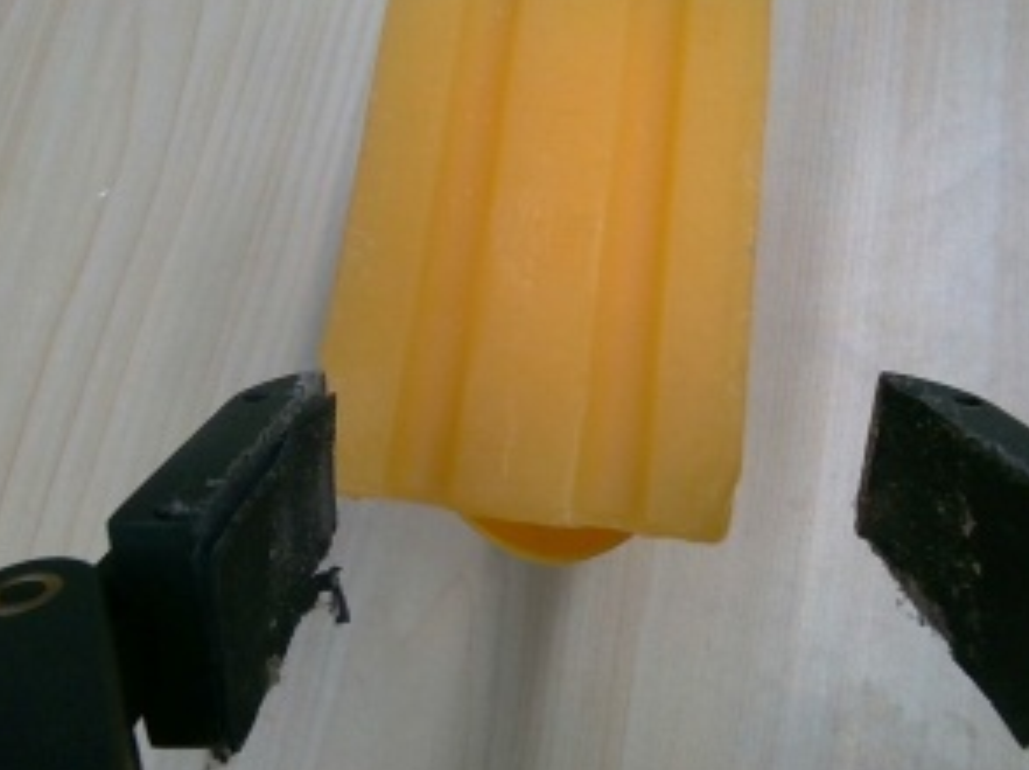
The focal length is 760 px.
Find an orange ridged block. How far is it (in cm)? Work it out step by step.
Position in the image: (540, 327)
Edge pixels: (349, 234), (750, 262)
Apparent size = √((750 − 349)² + (262 − 234)²) = 402 px
True size ≈ 6.8 cm
Depth = focal length × true size ÷ apparent size = 760 × 6.8 ÷ 402 = 12.9 cm
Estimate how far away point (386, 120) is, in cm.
13.6
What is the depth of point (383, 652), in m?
0.200
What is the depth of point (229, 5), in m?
0.245
